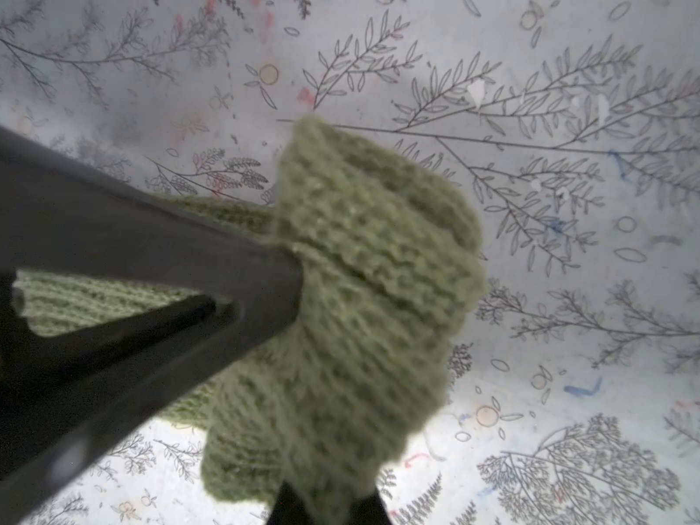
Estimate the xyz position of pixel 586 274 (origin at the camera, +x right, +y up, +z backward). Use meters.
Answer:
(0.094, -0.004, -0.126)

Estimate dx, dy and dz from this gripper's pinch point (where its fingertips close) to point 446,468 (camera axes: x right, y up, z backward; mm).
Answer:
(50, -37, -44)

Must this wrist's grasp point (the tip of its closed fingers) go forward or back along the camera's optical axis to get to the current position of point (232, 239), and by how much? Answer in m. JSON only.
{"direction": "back", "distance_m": 0.037}

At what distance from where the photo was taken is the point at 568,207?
12.4 centimetres

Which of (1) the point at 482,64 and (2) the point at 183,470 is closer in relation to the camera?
(1) the point at 482,64

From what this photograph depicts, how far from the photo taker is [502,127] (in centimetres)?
12.3

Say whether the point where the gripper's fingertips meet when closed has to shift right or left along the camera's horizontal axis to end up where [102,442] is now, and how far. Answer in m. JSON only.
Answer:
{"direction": "left", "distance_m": 0.038}

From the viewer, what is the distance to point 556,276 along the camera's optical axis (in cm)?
12.7

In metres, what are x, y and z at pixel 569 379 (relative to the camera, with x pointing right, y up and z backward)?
(0.091, -0.045, -0.130)

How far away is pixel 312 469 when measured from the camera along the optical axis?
0.063 m

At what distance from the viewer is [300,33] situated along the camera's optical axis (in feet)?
0.412

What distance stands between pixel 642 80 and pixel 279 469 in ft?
0.577

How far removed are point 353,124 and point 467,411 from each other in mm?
128

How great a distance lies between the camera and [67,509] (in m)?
0.163

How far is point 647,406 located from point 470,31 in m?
0.157

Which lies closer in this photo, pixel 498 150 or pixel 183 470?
pixel 498 150

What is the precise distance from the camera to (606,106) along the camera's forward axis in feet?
0.391

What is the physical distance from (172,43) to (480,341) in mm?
188

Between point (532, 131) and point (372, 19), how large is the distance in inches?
3.04

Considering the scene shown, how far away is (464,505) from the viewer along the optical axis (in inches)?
5.50

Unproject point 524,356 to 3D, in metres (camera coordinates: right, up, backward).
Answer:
(0.073, -0.037, -0.131)

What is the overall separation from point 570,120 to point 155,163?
7.13 inches

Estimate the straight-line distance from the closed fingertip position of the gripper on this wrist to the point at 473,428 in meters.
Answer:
0.076

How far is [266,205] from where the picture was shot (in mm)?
134
